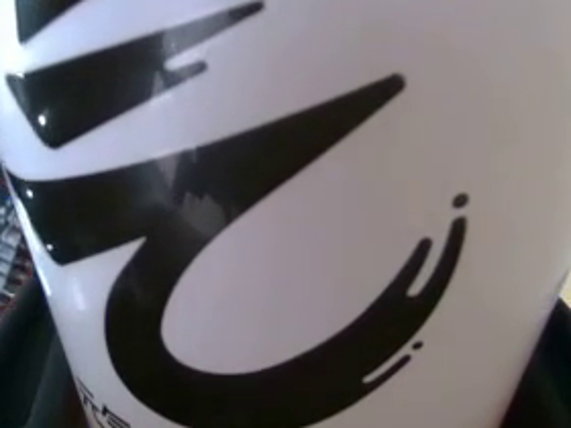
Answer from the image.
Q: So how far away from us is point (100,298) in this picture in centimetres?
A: 6.7 centimeters
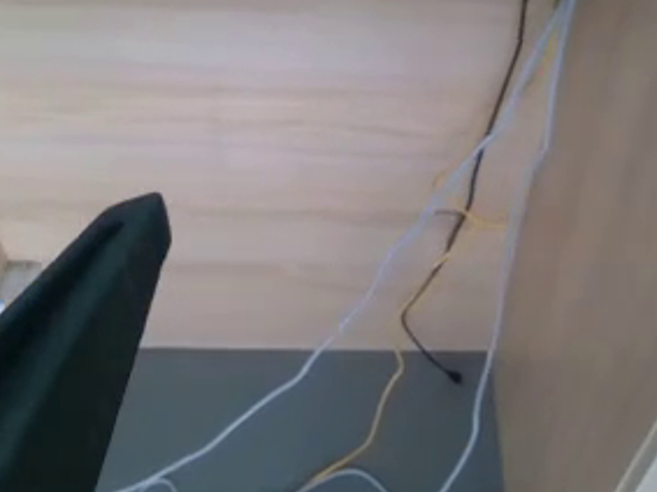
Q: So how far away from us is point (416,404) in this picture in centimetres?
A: 126.7 centimeters
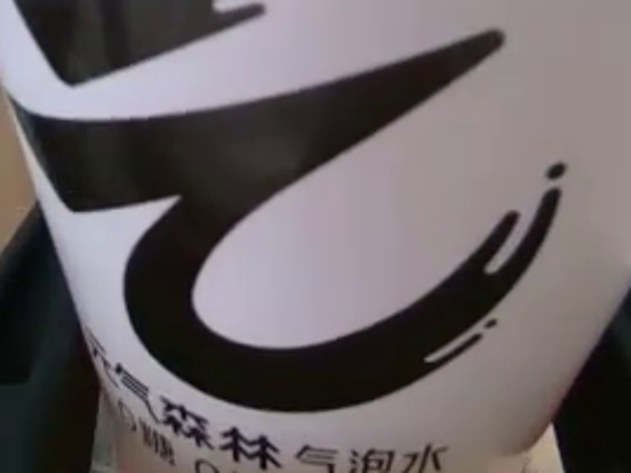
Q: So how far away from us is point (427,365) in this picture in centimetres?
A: 7.2 centimeters
